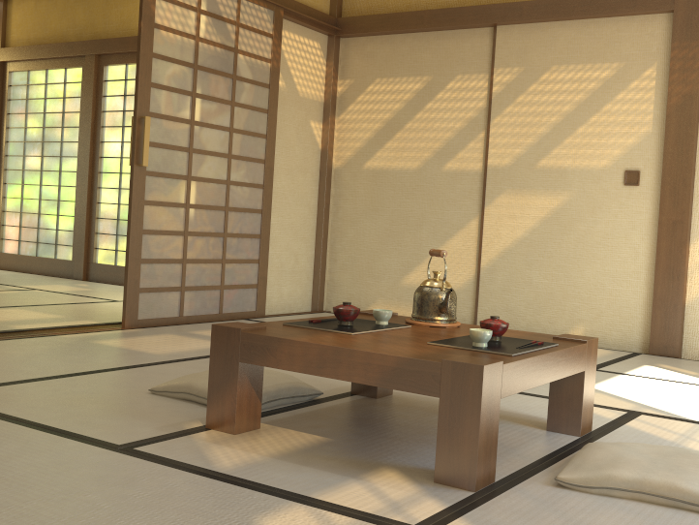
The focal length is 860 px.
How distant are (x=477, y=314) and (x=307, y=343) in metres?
3.75

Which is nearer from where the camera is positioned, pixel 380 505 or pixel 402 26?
pixel 380 505

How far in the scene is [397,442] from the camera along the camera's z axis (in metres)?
2.85

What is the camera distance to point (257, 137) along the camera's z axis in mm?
6139

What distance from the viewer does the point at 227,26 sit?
5.80m

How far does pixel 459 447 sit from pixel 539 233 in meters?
3.83

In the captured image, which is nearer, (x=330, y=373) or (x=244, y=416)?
(x=330, y=373)

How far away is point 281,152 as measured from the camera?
257 inches

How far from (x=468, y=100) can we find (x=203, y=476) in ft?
14.8

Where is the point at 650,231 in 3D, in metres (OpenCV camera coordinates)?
(1.97, -0.20, 5.56)

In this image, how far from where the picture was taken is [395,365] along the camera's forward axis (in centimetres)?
249

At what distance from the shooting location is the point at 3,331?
484 cm

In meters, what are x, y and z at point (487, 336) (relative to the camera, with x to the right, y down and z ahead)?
(0.44, 0.24, 2.72)

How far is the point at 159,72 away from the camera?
210 inches

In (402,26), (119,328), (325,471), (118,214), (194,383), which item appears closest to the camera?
(325,471)

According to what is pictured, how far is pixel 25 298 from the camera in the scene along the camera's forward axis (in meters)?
6.58

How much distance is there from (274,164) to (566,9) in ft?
7.80

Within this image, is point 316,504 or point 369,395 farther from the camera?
point 369,395

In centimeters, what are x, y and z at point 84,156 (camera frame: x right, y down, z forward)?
(-261, -105, 859)

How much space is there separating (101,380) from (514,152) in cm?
355

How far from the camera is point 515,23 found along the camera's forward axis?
6.07m

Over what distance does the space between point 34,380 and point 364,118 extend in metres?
3.93

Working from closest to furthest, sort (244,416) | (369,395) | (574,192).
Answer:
(244,416) → (369,395) → (574,192)
